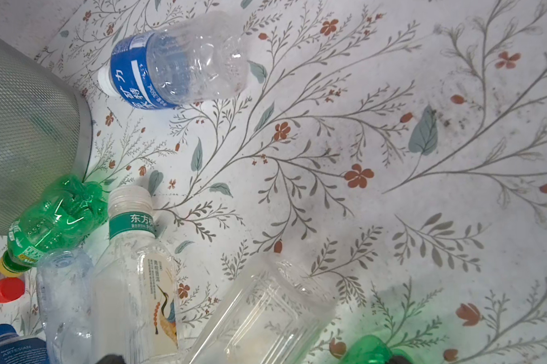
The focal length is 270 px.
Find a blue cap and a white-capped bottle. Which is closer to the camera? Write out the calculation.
Blue cap: pixel (3, 329), depth ≈ 32.2 cm
White-capped bottle: pixel (135, 293), depth ≈ 21.8 cm
Comparison: 21.8 < 32.2
Answer: white-capped bottle
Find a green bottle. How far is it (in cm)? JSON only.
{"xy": [67, 212], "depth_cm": 29.0}
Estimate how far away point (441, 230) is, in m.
0.18
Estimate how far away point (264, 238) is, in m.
0.23
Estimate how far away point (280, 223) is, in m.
0.23
